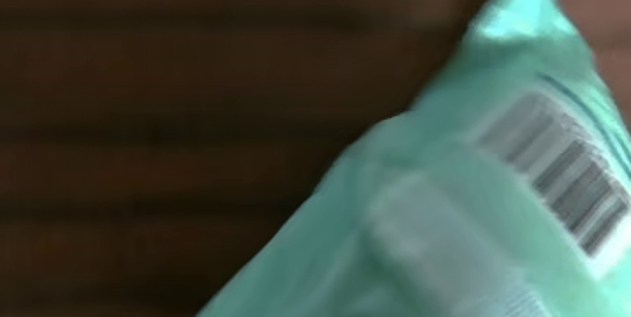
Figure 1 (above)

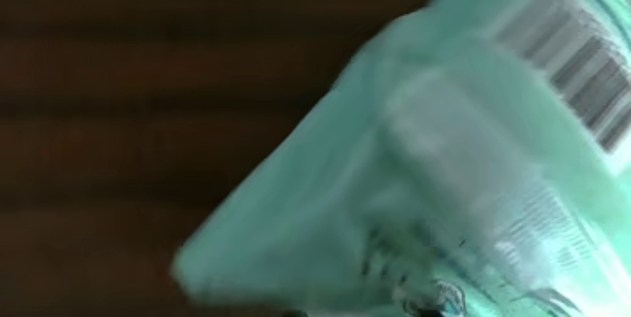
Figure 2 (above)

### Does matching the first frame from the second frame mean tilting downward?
No.

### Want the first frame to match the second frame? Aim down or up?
Down.

